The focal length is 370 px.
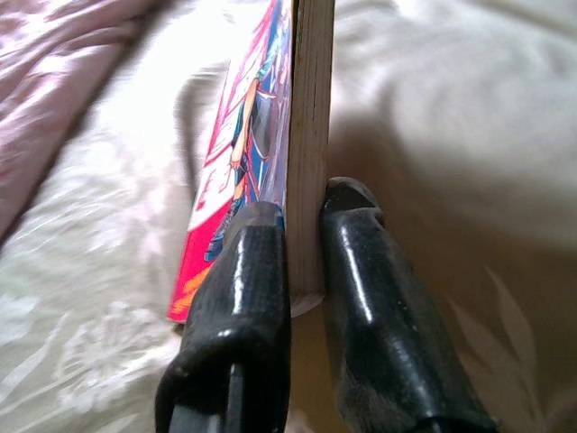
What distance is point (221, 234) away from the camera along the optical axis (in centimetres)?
17.8

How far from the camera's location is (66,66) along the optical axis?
0.390 m

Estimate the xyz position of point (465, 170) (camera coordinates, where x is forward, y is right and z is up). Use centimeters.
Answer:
(19.6, 9.8, 2.4)

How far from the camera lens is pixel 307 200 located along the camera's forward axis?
0.271ft

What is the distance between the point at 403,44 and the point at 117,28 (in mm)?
379

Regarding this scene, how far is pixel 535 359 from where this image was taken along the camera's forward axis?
0.140 meters

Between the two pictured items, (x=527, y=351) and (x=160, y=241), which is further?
(x=160, y=241)

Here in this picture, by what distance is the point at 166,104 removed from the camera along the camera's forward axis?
1.131 feet

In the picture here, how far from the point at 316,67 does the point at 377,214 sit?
0.139ft

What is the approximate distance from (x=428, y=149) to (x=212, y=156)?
0.133 meters

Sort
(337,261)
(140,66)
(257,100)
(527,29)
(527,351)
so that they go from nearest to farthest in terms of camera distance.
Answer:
(337,261), (527,351), (257,100), (527,29), (140,66)

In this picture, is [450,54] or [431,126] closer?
[431,126]

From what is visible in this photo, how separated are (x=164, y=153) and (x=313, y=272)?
0.241 meters

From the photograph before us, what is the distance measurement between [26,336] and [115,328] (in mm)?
60

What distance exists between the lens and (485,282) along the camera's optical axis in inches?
6.14

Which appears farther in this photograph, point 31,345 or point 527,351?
point 31,345

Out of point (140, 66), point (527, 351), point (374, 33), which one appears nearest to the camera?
point (527, 351)

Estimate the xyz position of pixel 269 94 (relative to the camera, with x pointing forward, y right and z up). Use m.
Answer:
(0.154, -0.007, 0.051)

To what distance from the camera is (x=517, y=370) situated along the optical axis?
0.139 metres

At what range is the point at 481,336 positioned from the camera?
14.6 cm

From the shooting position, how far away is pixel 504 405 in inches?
5.28

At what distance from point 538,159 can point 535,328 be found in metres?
0.093

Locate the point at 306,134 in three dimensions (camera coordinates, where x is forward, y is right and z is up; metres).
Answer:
(0.088, 0.005, 0.019)
